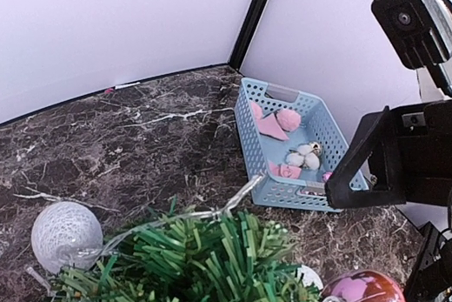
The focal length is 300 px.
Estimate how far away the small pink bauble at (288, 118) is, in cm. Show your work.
Actual span ≈ 5.3 cm
Edge pixels: (286, 109), (292, 131)
Span in the image = √((292 − 286)² + (131 − 109)²) = 23 px
Depth = focal length × actual span / span in the image = 300 × 5.3 / 23 = 69.1 cm
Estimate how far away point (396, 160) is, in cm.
18.2
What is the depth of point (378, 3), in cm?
12.9
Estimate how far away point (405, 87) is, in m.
0.571
